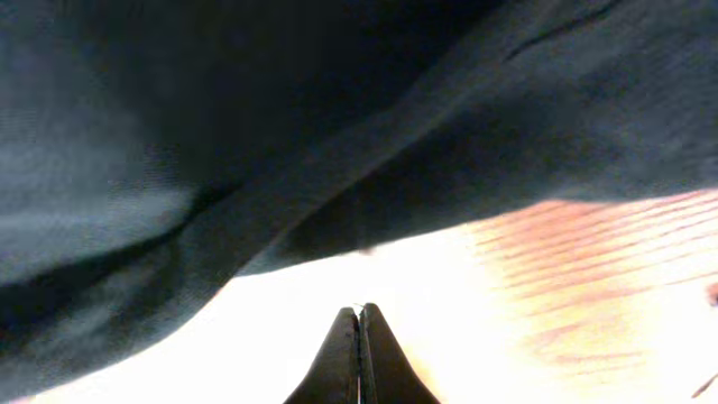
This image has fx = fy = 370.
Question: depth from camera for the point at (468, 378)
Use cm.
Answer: About 16.6 cm

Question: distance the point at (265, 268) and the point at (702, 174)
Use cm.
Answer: About 11.8 cm

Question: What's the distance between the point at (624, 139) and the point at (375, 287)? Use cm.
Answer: About 7.5 cm

